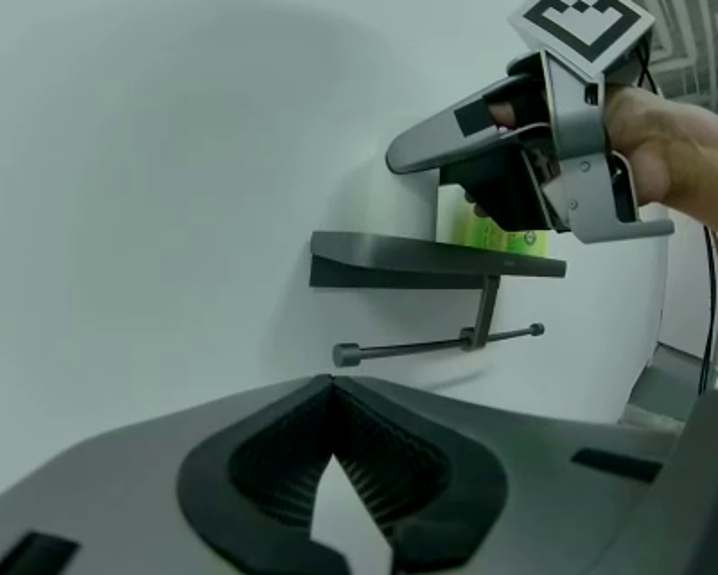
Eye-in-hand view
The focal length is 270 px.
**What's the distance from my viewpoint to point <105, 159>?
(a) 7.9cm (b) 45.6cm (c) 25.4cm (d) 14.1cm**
d

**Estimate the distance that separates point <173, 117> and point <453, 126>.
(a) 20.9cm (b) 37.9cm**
a

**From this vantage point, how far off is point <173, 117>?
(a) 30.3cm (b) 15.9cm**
b

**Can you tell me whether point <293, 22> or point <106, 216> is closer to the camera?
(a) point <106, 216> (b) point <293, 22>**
a

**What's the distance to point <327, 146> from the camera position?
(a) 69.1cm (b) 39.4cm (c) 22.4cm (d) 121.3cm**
c

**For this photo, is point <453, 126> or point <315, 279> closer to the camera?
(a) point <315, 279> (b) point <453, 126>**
b

